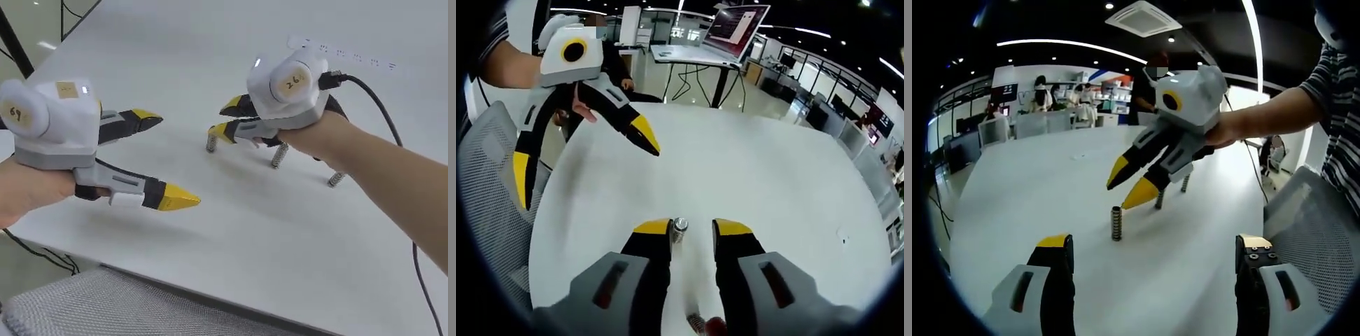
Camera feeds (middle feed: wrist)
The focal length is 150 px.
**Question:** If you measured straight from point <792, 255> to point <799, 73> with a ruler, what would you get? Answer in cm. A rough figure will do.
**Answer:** Estimated: 573 cm.

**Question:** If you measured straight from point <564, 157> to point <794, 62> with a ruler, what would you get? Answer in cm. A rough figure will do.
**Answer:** Estimated: 541 cm.

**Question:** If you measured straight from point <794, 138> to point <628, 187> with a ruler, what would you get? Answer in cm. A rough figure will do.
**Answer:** Estimated: 60 cm.

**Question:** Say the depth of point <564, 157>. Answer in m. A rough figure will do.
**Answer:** That's 0.23 m.

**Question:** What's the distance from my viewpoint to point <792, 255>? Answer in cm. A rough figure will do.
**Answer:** Roughly 16 cm.

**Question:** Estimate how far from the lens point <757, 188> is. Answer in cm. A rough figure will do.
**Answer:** The camera is 26 cm from point <757, 188>.

